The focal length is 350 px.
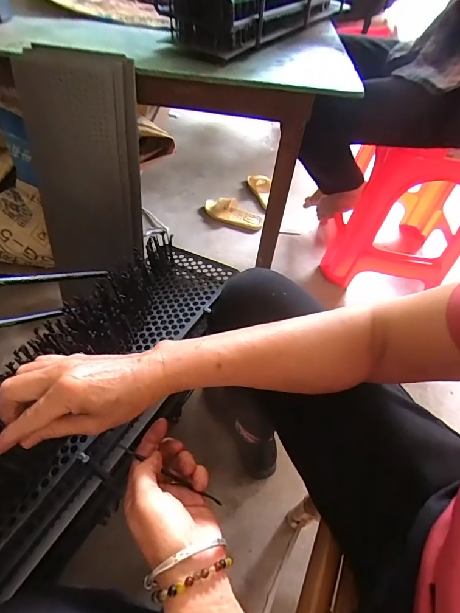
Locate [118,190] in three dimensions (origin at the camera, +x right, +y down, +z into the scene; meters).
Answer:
(-0.200, -0.209, 0.626)

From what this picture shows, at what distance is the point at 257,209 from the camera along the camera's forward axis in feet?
4.54

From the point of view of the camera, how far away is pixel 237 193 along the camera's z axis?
4.887 ft

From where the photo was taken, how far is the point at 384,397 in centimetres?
38.8

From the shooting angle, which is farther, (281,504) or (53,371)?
(281,504)

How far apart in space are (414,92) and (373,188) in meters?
0.27

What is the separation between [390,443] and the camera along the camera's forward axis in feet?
1.22

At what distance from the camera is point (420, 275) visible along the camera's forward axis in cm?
106.9

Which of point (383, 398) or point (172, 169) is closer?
point (383, 398)

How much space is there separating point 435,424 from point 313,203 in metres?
1.01

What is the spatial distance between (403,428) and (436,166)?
727mm

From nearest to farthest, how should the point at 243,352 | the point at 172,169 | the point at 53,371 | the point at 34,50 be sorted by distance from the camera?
the point at 53,371 < the point at 243,352 < the point at 34,50 < the point at 172,169

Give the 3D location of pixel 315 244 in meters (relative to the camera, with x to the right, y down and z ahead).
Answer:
(0.311, -0.227, 1.267)

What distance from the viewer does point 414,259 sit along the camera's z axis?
1.04 metres

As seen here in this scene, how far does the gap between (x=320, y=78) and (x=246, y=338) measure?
716mm

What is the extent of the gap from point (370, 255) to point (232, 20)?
2.350 feet

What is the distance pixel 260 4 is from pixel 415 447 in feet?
2.49

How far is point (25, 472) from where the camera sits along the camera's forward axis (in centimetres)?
32.4

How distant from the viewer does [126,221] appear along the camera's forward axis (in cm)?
67.0

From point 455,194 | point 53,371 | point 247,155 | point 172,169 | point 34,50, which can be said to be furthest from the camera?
point 247,155

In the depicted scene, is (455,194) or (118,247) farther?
(455,194)

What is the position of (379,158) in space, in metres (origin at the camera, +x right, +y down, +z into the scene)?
(0.414, -0.409, 0.963)

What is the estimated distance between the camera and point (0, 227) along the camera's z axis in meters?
0.85
